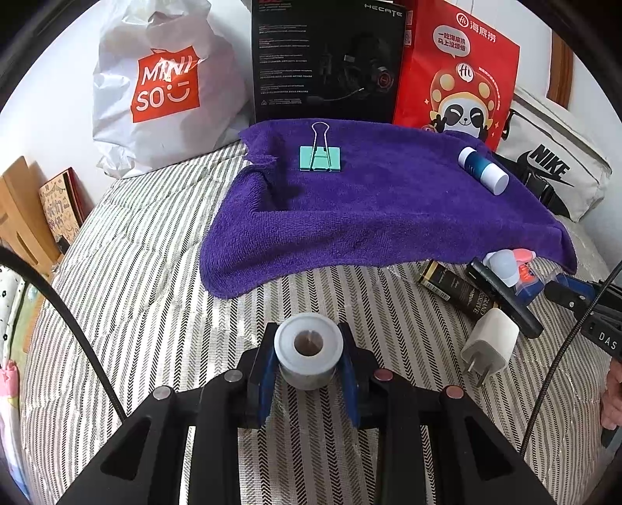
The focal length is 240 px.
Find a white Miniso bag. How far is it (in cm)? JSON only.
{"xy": [162, 90], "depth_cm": 16.5}
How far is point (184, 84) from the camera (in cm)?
17.1
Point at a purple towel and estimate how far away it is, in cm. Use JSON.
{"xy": [369, 201], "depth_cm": 19.7}
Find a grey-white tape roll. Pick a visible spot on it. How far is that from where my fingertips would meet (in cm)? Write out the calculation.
Where the fingertips would meet: pixel (306, 331), depth: about 13.1 cm
Grey-white tape roll: pixel (308, 349), depth: about 10.0 cm
Ahead = object depth - fingertip depth = 10.0 - 13.1 = -3.1 cm
Right of the fingertips: about 0.1 cm
Down from the fingertips: about 0.0 cm
Straight-line distance = sqrt(ahead^2 + right^2 + down^2) = sqrt((-3.1)^2 + 0.1^2 + 0.0^2) = 3.1 cm
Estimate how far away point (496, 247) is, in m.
0.151
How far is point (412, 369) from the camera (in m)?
0.112
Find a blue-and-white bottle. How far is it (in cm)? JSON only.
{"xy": [482, 170], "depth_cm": 23.0}
